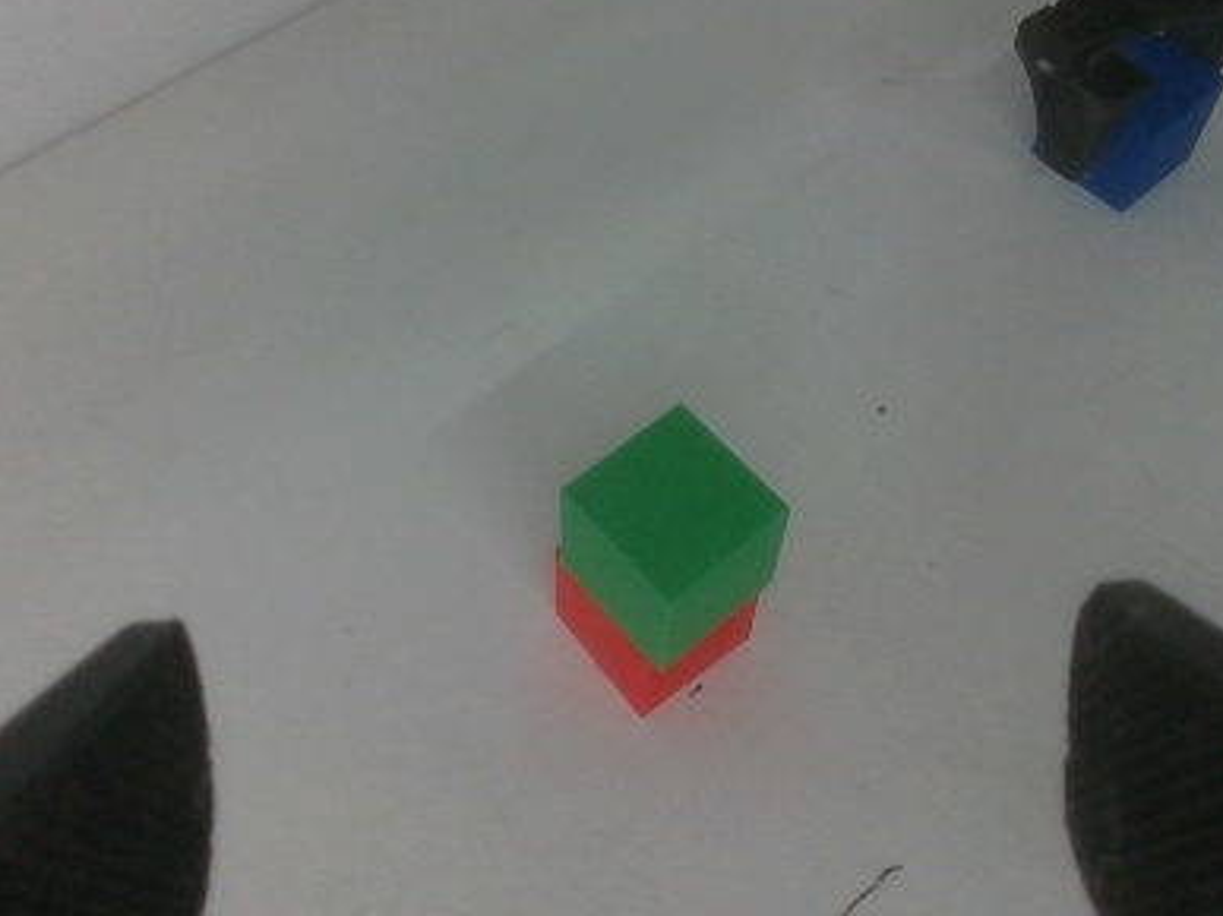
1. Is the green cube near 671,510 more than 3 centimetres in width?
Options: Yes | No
Yes
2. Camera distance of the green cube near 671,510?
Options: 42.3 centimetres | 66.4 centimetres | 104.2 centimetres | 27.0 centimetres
42.3 centimetres
